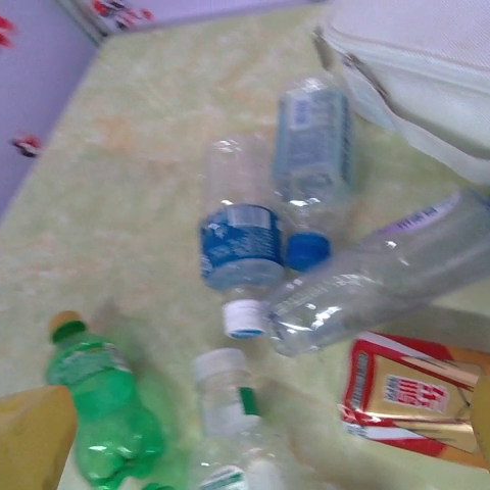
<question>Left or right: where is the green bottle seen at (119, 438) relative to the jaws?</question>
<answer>left</answer>
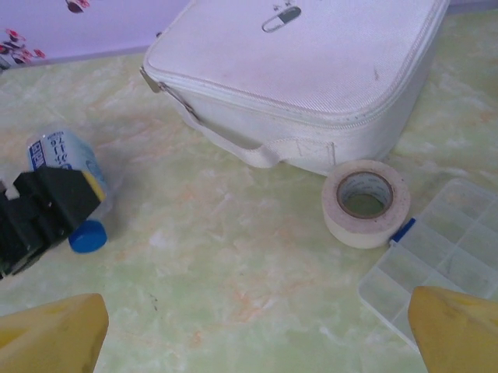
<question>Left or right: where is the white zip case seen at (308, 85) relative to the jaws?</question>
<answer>right</answer>
